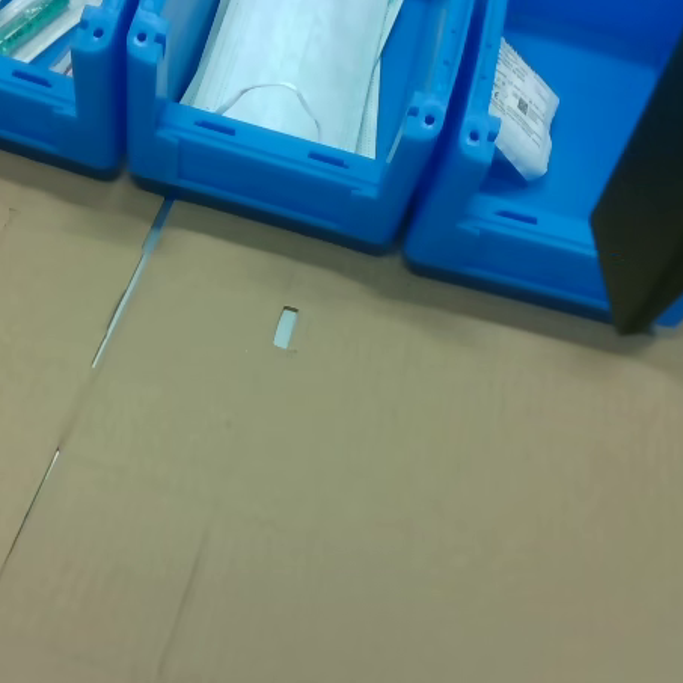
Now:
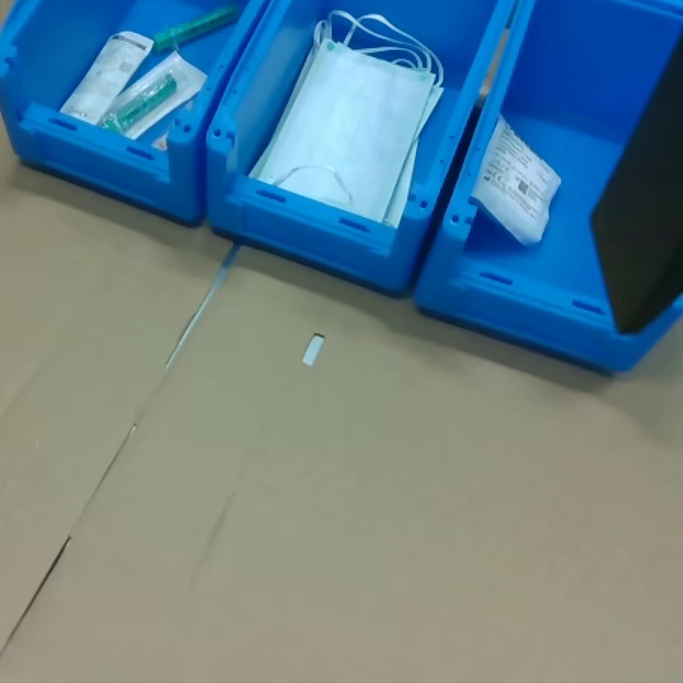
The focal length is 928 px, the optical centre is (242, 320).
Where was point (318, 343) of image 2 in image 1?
[291, 318]
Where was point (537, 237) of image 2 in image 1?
[542, 169]
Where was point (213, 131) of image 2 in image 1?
[135, 35]
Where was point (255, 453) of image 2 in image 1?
[228, 472]
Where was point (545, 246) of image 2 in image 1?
[548, 181]
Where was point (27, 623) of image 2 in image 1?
out of view
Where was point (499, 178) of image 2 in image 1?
[496, 95]
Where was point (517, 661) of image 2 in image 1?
out of view
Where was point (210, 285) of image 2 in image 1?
[140, 253]
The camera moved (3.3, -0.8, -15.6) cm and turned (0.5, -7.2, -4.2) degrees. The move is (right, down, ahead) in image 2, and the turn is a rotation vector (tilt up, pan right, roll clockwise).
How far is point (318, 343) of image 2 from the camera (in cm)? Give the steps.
Same point in image 1: (291, 318)
Lens distortion: small
Without the rotation = (291, 318) rotated by (-0.5, 7.2, 4.2) degrees = (409, 334)
Disparity in x = 409 - 318 = 91 px
Pixels from centre = 409 - 242 = 167 px
Depth = (focal length · move right - pixels from centre · move ahead) / disparity = (928 · 3.3 - 167 · (-15.6)) / 91 = (3062.4 - (-2605.2)) / 91 = 5667.6 / 91 = 62.3 cm
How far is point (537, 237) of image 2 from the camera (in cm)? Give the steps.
Same point in image 1: (542, 169)
Lens distortion: small
Without the rotation = (542, 169) rotated by (-0.5, 7.2, 4.2) degrees = (687, 198)
Disparity in x = 687 - 537 = 150 px
Pixels from centre = 687 - 242 = 445 px
Depth = (focal length · move right - pixels from centre · move ahead) / disparity = (928 · 3.3 - 445 · (-15.6)) / 150 = (3062.4 - (-6942)) / 150 = 10004.4 / 150 = 66.7 cm
